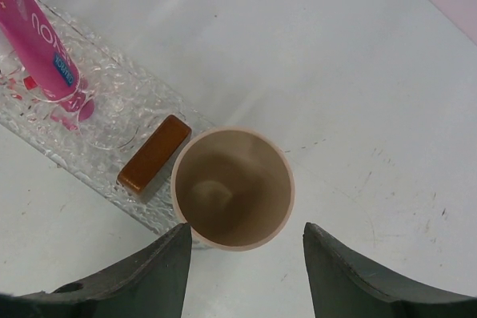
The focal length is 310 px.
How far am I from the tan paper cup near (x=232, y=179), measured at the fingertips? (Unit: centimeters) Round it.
13

